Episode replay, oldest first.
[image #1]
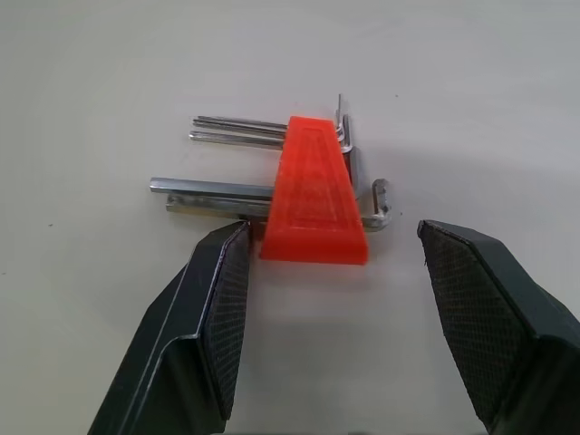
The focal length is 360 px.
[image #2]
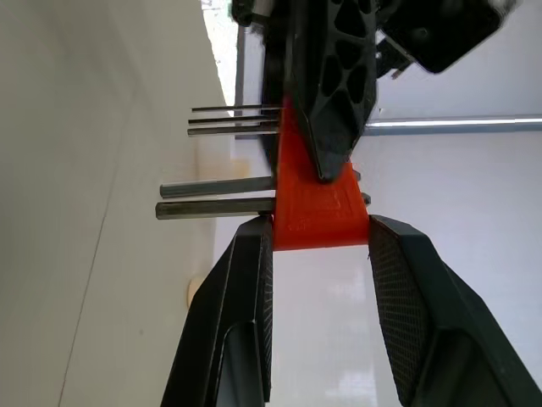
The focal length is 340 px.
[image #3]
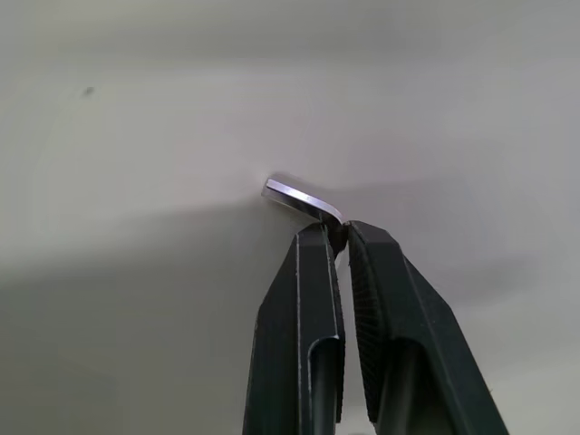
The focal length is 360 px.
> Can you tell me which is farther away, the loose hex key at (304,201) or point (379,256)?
the loose hex key at (304,201)
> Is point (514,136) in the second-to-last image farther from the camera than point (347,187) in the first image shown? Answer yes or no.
yes
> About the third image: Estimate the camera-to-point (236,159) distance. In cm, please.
10.4 cm
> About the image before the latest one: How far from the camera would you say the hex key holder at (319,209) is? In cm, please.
9.4 cm
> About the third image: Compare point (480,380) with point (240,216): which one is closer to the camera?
point (480,380)
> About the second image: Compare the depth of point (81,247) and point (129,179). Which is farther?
point (129,179)
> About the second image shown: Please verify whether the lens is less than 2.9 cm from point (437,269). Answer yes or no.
no
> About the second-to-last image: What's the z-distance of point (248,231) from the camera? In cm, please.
8.7 cm
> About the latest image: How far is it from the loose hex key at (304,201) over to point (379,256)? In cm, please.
3.8 cm
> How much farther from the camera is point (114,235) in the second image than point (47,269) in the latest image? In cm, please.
23.9 cm
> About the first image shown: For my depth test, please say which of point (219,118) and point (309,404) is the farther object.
point (219,118)
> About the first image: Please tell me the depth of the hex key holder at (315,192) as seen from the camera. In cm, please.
10.0 cm
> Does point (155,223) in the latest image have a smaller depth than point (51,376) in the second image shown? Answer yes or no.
yes
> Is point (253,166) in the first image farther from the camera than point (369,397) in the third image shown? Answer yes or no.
yes
